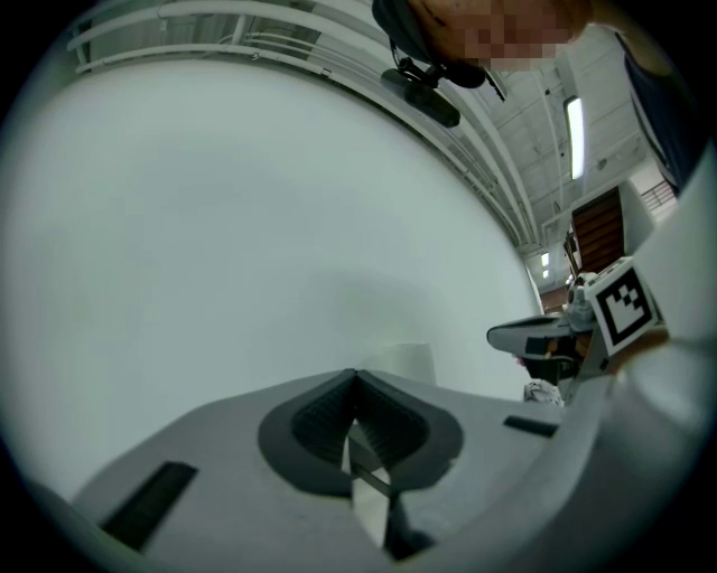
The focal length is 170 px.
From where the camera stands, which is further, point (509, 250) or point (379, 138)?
point (509, 250)

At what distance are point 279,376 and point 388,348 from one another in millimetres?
164

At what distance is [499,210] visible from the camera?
5.594ft

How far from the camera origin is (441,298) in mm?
389

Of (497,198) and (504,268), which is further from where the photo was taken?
(497,198)

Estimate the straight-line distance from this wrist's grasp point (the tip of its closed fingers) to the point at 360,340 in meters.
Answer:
0.131

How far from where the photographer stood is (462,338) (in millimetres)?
392

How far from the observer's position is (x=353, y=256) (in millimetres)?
281

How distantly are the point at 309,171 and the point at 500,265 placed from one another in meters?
1.267

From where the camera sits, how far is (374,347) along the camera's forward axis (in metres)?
0.248

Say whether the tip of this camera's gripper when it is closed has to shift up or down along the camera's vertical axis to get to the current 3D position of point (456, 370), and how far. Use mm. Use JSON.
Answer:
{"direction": "down", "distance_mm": 144}

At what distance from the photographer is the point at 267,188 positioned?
0.761ft

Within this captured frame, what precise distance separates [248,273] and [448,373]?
0.416m

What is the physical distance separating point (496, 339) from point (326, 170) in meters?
0.434

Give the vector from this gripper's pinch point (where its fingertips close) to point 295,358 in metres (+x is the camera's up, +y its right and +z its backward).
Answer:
(-0.031, -0.083, -0.075)

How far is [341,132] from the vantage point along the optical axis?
0.422 metres

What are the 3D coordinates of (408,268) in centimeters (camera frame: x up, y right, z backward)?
(4.2, 10.8, -35.2)

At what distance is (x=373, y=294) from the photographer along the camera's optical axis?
278 mm

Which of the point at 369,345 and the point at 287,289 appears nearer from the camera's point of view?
the point at 287,289

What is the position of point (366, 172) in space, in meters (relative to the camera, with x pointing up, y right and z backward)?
(0.307, 0.024, -0.401)

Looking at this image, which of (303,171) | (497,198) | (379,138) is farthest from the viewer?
(497,198)

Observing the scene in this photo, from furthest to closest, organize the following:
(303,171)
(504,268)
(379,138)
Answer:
(504,268)
(379,138)
(303,171)

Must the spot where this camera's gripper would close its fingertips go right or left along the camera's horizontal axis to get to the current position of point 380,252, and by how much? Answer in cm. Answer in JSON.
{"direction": "right", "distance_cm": 3.5}

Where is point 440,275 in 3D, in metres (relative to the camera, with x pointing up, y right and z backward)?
(0.031, 0.218, -0.419)

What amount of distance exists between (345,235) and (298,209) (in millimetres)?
90

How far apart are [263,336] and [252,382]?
5.3cm

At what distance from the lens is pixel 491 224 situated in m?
1.339
